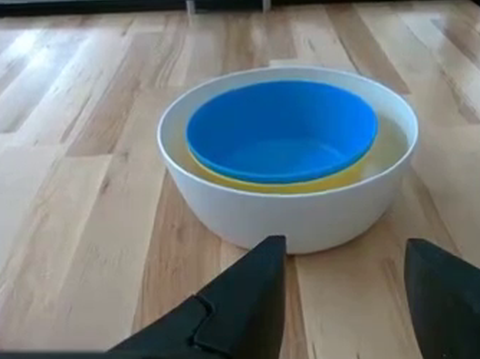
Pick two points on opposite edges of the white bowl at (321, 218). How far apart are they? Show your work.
True size ≈ 14.4 cm
Edge pixels: (159, 143), (403, 172)
Size in pixels = sqrt((403 - 159)^2 + (172 - 143)^2) = 246 px
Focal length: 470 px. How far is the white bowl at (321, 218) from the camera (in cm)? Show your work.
Depth = focal length * true size / size in pixels = 470 * 14.4 / 246 = 27.5 cm
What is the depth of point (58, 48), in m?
0.59
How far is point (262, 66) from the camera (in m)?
0.52
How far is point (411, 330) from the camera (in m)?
0.24
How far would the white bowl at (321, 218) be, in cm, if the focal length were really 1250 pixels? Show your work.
Depth = focal length * true size / size in pixels = 1250 * 14.4 / 246 = 73.2 cm
